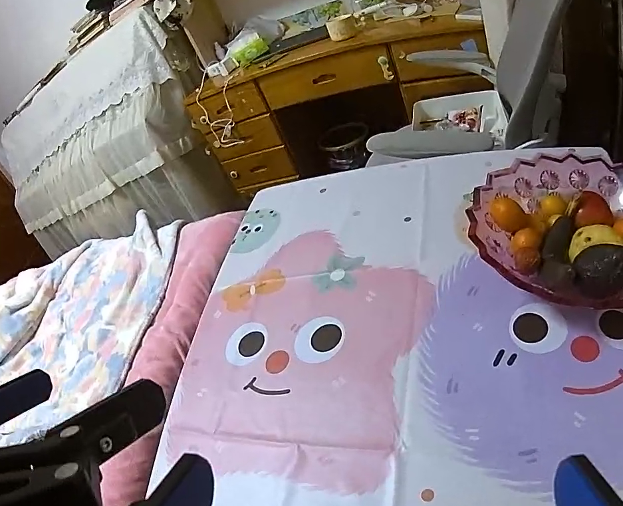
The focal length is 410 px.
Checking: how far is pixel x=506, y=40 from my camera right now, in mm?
Around 891mm
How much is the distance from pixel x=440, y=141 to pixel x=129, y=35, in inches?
Around 59.3in
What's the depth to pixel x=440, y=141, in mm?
Around 696mm
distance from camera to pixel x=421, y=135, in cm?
Around 72.0cm
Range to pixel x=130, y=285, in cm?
Around 105.7cm
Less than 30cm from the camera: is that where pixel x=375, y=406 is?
No
